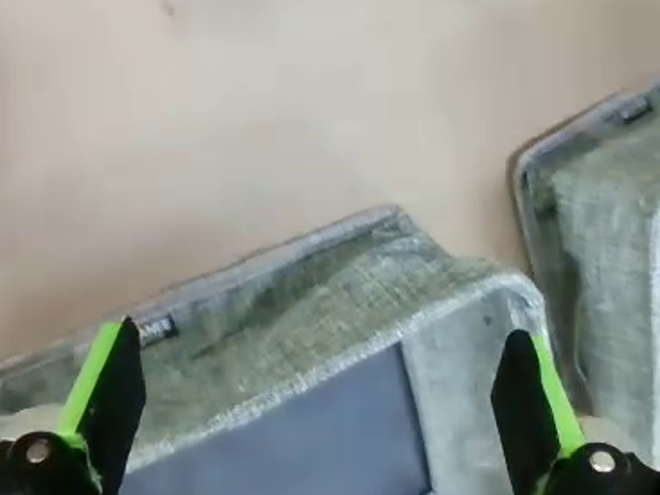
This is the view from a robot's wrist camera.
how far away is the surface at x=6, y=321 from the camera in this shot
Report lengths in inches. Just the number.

12.0

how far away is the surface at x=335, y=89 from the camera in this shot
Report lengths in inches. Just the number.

13.5

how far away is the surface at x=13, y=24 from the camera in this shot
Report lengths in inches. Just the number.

10.9

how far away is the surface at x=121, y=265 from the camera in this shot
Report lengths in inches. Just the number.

12.6

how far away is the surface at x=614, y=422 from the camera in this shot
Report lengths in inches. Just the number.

15.0

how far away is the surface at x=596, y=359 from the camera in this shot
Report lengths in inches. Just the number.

14.7

